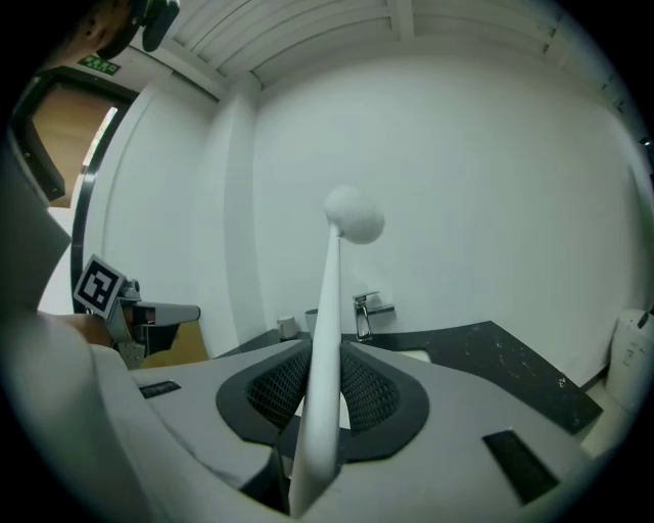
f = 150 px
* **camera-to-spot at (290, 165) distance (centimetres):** 76.0
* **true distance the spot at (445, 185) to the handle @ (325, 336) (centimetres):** 73.6
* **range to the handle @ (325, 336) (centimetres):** 10.4
